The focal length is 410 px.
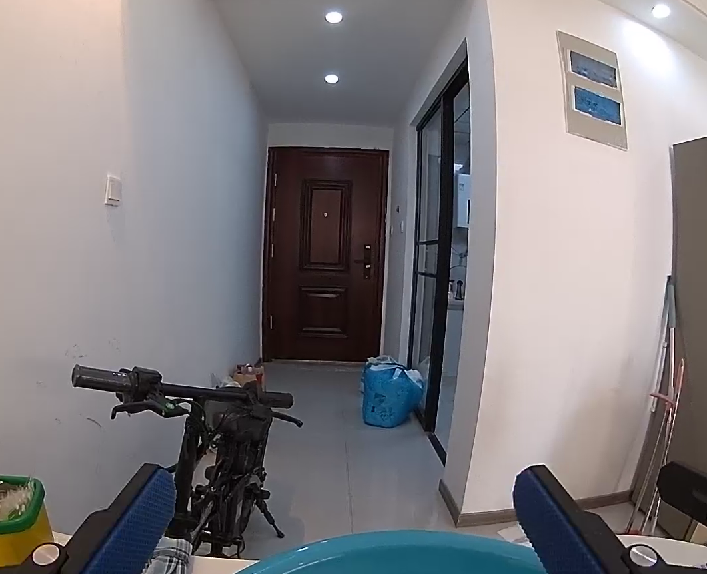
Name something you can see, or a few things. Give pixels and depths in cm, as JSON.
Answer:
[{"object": "black bicycle", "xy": [226, 451], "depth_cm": 110.5}]

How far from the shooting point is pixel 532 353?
4.743ft

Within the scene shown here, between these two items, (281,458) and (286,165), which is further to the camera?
(286,165)

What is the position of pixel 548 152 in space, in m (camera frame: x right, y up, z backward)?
(0.740, 0.538, -1.393)

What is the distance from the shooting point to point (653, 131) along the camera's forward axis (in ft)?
4.592

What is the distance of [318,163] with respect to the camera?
3.996 meters

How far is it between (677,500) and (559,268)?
4.831ft

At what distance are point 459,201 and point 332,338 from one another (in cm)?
222.7

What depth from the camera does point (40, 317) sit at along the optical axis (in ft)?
2.464

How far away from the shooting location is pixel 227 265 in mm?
2663

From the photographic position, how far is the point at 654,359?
147.7cm

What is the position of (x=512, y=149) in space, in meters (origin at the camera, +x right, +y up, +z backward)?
(0.581, 0.526, -1.387)

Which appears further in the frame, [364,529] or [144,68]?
[364,529]

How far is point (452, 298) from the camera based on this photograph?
95.58 inches

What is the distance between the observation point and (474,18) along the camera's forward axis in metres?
1.503

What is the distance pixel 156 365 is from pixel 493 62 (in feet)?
5.821

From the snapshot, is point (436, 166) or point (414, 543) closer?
point (414, 543)

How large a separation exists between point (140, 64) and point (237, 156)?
1597 mm
